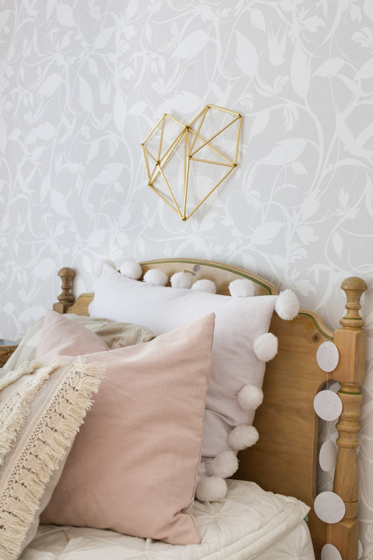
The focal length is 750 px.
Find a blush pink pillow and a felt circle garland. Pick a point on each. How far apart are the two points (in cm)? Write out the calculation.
Blush pink pillow: pixel (135, 432), depth ≈ 157.9 cm
Felt circle garland: pixel (328, 448), depth ≈ 181.7 cm
Difference in the image plane ≈ 46.0 cm
Depth difference = 181.7 − 157.9 = 23.8 cm
Straight-line distance = √(difference in the image plane² + depth difference²) = √(46.0² + 23.8²) = 51.8 cm
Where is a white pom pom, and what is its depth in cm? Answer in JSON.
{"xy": [223, 465], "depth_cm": 178.5}
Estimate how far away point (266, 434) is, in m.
1.924
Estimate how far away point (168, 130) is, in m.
2.238
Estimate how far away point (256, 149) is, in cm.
202.5
